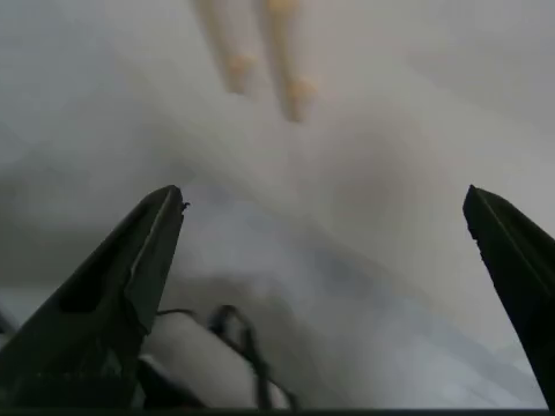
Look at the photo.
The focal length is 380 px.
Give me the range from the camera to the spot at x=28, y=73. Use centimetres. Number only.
64.6
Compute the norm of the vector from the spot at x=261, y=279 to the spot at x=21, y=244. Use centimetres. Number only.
51.2
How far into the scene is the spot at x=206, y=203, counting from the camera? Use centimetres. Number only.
105.0
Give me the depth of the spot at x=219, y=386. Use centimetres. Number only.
68.2
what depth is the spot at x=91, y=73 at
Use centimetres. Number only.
72.5
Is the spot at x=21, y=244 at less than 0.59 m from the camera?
no
